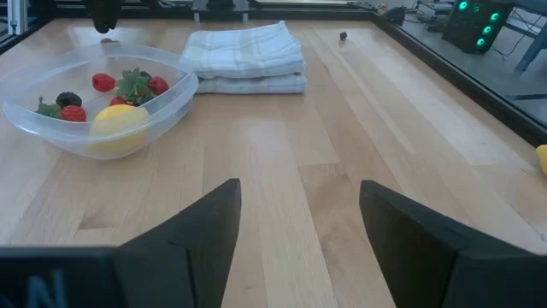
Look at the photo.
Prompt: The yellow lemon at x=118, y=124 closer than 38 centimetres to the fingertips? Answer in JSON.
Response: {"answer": true}

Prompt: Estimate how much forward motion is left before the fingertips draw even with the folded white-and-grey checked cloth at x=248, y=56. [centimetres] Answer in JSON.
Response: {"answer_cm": 30.0}

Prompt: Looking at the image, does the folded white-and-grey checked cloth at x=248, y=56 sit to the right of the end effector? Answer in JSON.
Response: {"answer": false}

